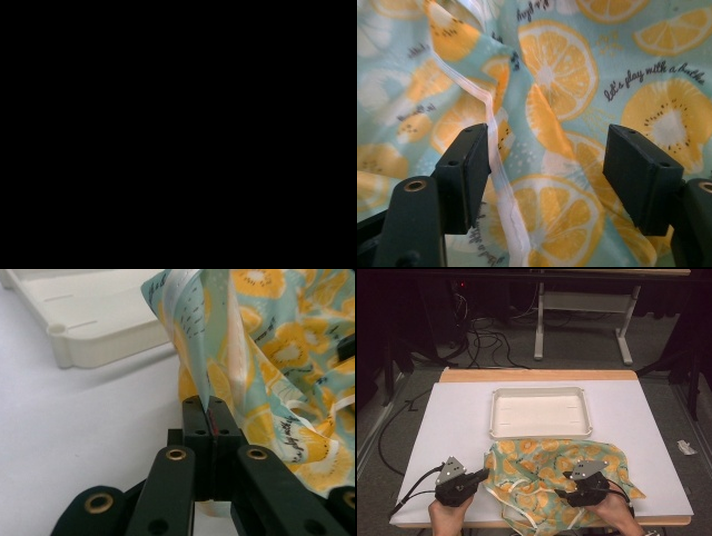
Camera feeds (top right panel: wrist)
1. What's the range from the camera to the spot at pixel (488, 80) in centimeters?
It's roughly 14.4 centimetres from the lens.
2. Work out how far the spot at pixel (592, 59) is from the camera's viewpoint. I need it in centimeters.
About 16.5 centimetres from the camera.
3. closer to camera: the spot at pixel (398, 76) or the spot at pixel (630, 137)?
The spot at pixel (630, 137), I think.
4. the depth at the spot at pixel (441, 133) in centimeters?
Its depth is about 15.9 centimetres.
